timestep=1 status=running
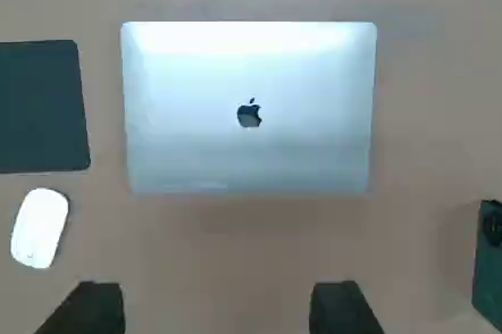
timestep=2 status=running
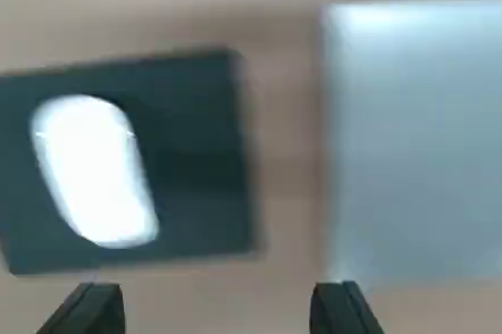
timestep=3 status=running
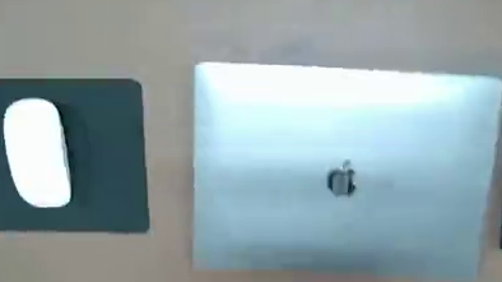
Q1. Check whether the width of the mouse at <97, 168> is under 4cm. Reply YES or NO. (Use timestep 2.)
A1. NO

